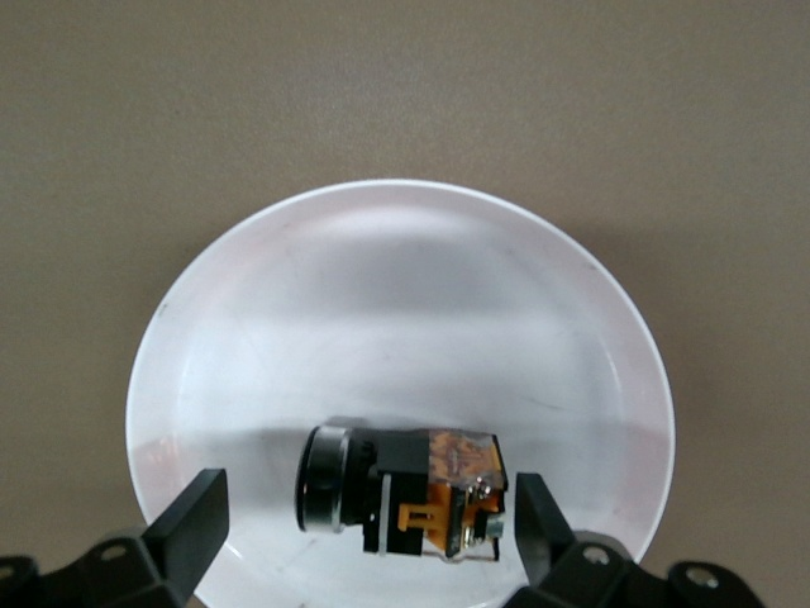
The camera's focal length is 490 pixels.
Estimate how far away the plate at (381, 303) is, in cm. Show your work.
Real span ≈ 18.1 cm
Opposite edges: (129, 393), (668, 393)
Span in pixels = 668 − 129 = 539 px
Distance from the camera = focal length × real span ÷ span in pixels = 490 × 18.1 ÷ 539 = 16.5 cm
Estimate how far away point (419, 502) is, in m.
0.15
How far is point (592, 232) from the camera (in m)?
0.17
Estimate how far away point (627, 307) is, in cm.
15.6
